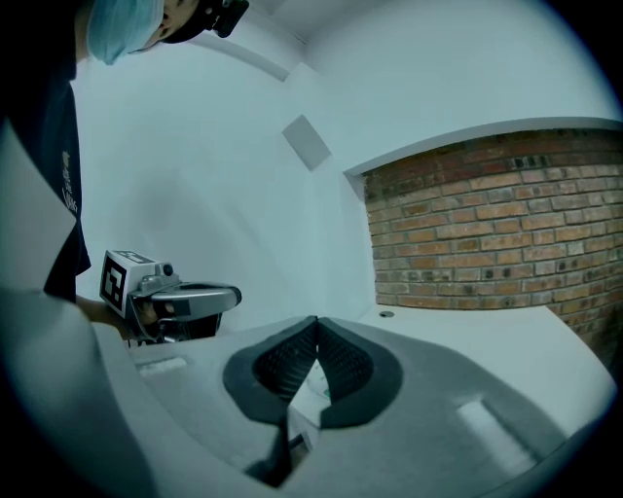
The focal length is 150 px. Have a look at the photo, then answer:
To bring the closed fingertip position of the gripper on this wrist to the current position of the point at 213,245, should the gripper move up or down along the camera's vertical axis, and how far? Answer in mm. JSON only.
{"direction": "up", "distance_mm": 55}

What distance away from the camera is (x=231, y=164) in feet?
1.429

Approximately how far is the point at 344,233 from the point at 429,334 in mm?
493

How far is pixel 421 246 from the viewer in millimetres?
558

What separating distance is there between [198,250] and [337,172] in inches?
23.88

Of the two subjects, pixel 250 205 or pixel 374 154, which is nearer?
pixel 250 205

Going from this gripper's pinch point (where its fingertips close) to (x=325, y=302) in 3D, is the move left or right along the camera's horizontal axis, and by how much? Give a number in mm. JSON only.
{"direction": "right", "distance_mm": 69}

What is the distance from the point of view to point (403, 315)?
54.6 cm

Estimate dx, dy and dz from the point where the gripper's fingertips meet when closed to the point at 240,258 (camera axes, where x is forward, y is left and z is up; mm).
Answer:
(338, 224, 15)

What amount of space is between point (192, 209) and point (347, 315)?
699 mm

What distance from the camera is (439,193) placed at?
1.588ft

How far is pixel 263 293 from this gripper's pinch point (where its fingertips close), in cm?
42.6

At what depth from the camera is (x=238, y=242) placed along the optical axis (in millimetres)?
446

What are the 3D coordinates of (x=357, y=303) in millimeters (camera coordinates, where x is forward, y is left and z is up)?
(623, -203, -261)

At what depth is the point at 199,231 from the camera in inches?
14.22

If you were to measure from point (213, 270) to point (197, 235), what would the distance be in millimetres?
112

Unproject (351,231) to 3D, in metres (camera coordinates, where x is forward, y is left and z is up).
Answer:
(0.633, -0.172, 0.068)

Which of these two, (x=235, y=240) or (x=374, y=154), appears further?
(x=374, y=154)

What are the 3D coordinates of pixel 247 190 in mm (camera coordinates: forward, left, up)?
(477, 230, 199)

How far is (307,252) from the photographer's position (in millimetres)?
633

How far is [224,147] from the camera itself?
0.415 metres

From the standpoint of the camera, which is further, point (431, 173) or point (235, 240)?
point (431, 173)

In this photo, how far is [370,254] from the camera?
0.723 meters

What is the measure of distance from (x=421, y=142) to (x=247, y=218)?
27.12 inches

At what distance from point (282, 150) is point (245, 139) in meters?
0.173
